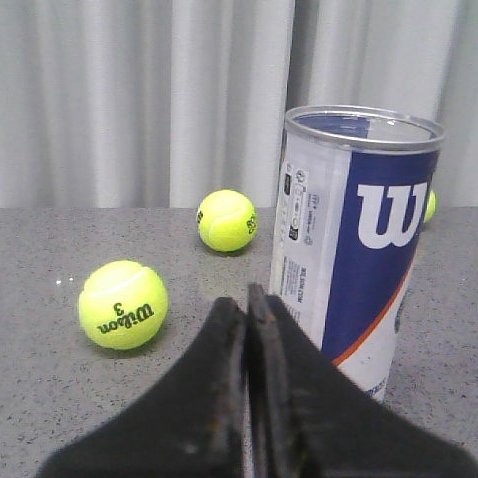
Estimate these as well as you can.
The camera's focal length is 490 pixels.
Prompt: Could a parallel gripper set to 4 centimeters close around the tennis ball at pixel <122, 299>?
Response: no

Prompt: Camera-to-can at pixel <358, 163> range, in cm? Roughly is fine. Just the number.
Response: 20

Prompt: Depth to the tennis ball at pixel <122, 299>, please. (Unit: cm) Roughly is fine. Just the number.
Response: 36

